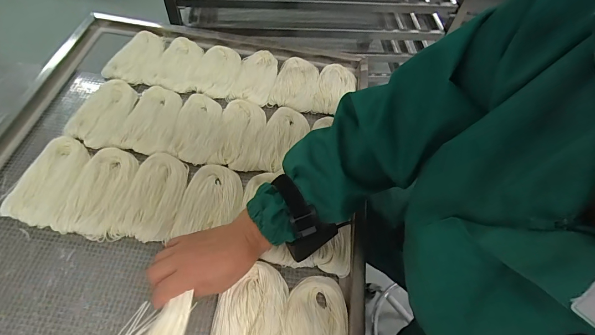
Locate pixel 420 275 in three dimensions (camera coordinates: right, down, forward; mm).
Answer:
(134, 117, 358)

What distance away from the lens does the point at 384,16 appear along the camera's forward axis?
3.796 ft

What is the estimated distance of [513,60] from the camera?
0.780ft

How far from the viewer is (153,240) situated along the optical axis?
1.521 feet

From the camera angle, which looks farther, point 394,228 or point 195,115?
point 195,115

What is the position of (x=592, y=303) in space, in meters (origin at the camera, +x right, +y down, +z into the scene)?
(0.146, 0.067, 0.163)

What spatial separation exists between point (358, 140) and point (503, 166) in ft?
0.482

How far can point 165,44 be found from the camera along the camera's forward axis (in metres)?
0.702

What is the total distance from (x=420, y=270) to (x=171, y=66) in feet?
1.895

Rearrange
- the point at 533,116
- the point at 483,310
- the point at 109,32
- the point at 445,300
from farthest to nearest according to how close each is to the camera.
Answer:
1. the point at 109,32
2. the point at 445,300
3. the point at 483,310
4. the point at 533,116

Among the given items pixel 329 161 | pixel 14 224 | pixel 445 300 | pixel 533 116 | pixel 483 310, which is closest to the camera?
pixel 533 116

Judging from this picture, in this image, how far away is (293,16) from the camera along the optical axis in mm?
1009

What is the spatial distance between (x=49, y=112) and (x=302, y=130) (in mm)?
445

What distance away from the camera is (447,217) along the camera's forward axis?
1.060 feet

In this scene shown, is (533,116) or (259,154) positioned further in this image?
(259,154)

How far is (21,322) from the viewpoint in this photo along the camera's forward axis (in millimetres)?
402

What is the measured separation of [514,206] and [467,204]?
0.143ft

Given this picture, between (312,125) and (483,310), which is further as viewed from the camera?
(312,125)

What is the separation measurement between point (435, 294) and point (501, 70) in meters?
0.219

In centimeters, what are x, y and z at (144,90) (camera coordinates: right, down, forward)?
(-29.2, -14.6, 62.5)

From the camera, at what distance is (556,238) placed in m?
0.208

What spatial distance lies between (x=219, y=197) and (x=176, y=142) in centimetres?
12.9

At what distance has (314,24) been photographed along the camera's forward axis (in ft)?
3.447
